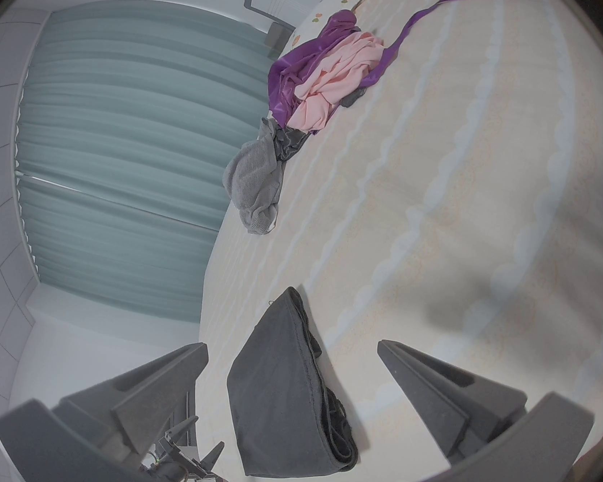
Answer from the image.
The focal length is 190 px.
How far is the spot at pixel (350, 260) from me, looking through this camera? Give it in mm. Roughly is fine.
186
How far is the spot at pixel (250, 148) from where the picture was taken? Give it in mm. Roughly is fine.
414
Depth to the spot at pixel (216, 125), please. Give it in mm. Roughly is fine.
1214
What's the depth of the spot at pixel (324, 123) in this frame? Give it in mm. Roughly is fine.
319
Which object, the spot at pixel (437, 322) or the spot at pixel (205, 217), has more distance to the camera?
spot at pixel (205, 217)
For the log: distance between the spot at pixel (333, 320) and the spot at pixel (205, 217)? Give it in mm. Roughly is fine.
1701
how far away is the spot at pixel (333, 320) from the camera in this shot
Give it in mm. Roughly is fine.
181
